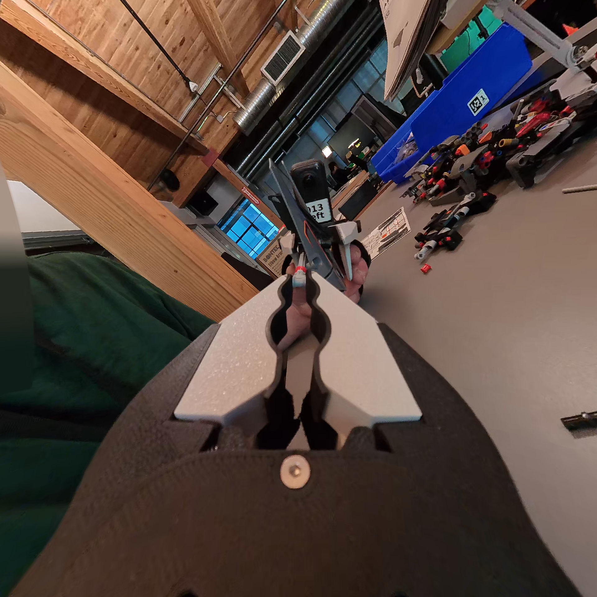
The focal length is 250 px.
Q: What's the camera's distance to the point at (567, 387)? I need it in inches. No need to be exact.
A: Depth: 4 in.
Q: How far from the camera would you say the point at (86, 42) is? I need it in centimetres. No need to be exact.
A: 239 cm, roughly.
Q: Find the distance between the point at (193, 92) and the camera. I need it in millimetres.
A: Around 4050 mm.
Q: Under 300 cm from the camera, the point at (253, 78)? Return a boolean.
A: false
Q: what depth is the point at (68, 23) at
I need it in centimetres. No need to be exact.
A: About 218 cm from the camera.
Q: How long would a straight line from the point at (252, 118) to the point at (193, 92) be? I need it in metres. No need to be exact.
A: Around 0.95 m, point to point.
